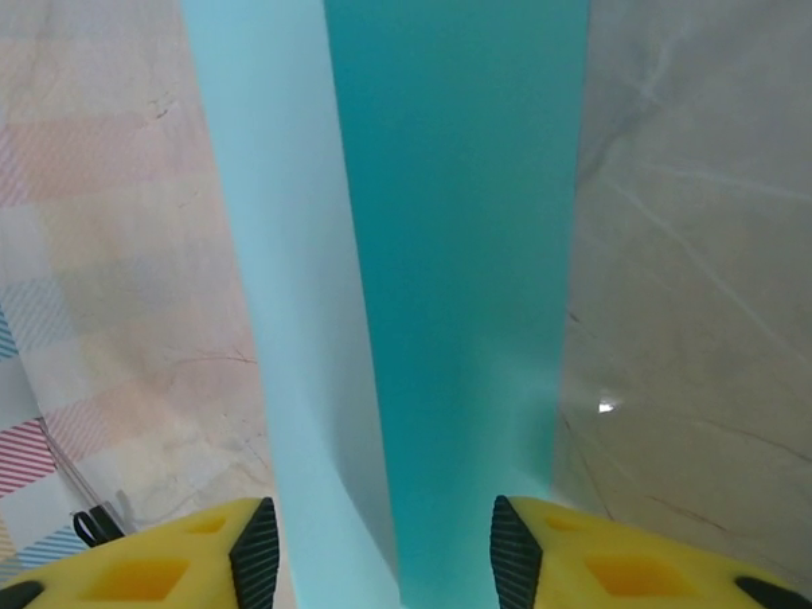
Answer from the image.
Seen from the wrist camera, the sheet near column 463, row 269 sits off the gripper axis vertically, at 3.9 centimeters up.
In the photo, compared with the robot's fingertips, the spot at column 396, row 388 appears higher.
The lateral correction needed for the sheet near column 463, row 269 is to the right.
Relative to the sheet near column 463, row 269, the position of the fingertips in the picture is lower.
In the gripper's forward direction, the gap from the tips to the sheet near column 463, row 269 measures 2.3 centimeters.
